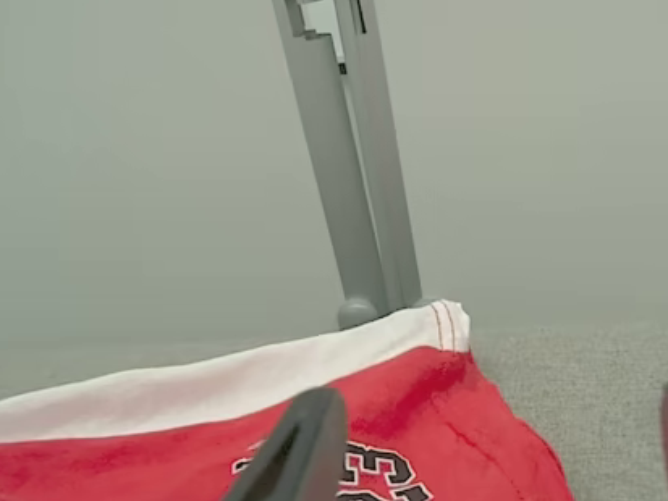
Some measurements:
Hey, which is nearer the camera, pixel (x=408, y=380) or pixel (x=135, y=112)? pixel (x=408, y=380)
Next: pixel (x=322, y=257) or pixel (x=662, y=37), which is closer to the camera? pixel (x=662, y=37)
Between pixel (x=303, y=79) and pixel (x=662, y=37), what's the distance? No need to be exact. 28 cm
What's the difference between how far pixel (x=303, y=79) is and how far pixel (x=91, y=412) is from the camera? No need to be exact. 35 cm
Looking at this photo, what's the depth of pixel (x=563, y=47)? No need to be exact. 58 cm
